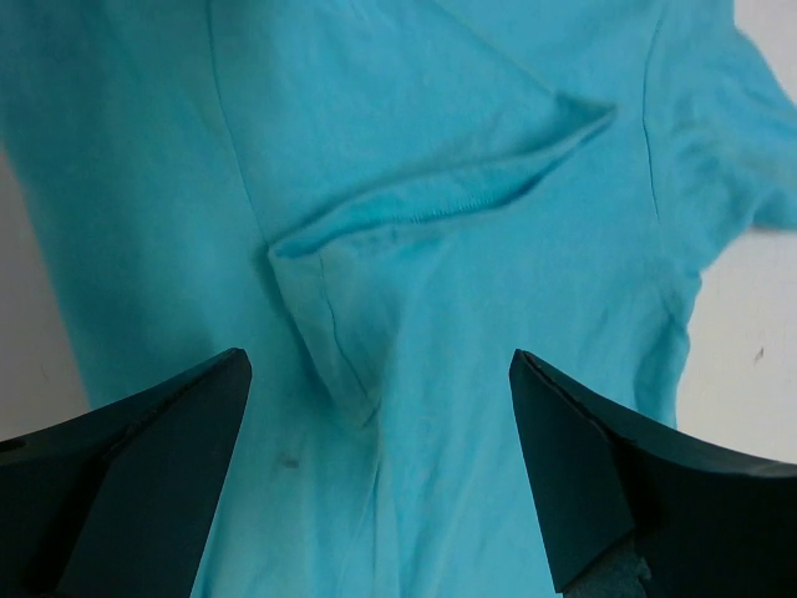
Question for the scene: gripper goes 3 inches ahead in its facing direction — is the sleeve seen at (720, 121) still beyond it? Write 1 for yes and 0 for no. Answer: 1
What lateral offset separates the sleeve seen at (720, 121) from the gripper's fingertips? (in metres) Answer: 0.178 metres to the right
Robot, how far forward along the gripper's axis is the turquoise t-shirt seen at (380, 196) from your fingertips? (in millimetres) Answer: 72 millimetres
